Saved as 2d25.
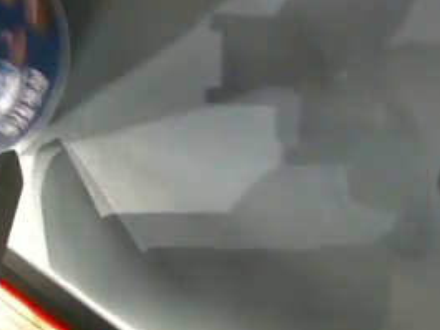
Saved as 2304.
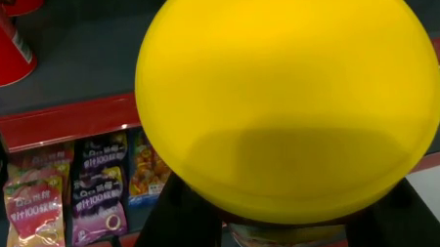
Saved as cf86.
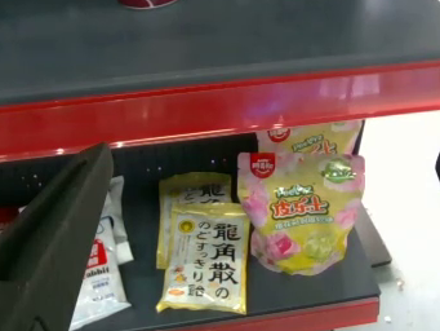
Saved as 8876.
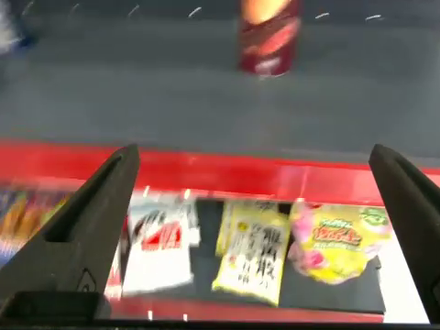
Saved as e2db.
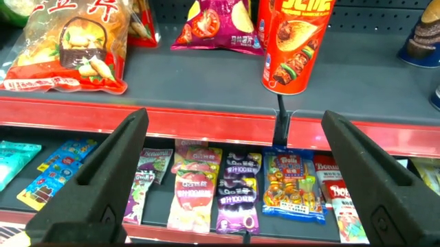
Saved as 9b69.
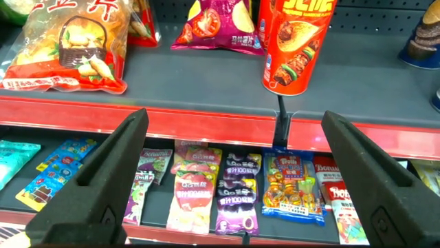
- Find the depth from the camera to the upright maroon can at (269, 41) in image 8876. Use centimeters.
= 32.5
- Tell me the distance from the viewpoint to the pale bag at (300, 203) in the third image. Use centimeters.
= 59.8
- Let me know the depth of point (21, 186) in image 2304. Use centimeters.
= 75.0
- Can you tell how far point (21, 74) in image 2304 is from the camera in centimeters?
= 40.1
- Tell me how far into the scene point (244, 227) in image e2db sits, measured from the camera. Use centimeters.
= 58.2
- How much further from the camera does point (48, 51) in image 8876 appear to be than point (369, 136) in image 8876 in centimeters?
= 13.8
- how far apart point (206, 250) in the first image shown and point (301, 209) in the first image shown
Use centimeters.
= 2.8
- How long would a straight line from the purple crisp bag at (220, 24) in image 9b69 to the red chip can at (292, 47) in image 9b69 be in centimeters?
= 15.6
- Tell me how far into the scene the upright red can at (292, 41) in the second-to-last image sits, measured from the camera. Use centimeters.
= 27.1
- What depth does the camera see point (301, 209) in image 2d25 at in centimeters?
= 15.1
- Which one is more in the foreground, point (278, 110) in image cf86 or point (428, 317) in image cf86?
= point (278, 110) in image cf86
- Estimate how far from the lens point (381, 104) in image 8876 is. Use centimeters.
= 31.7
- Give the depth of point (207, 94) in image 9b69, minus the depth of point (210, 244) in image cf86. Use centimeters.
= -38.1
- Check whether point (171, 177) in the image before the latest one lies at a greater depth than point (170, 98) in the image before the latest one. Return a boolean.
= true
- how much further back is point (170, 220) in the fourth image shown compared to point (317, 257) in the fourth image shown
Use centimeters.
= 9.2
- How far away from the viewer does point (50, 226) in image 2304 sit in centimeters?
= 71.2
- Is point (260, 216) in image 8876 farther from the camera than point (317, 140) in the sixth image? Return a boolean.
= true
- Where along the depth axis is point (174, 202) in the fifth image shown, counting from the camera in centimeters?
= 62.4
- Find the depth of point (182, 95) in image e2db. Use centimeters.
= 31.3
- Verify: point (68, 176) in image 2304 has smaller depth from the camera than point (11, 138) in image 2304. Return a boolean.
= false
